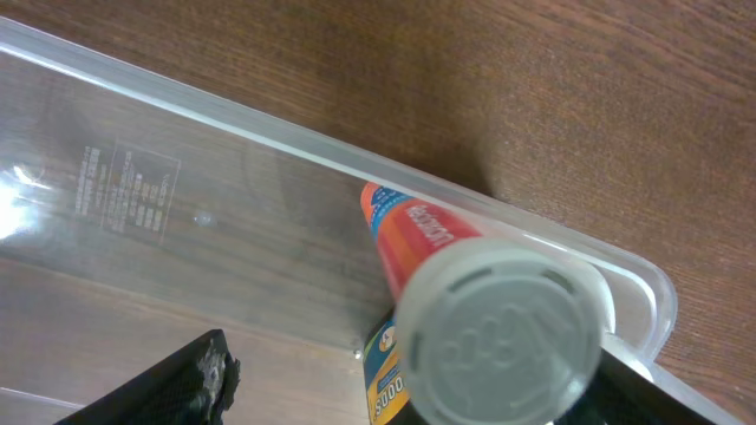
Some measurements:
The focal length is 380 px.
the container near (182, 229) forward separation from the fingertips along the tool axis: 10.2 centimeters
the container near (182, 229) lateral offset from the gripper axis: left: 9.9 centimeters
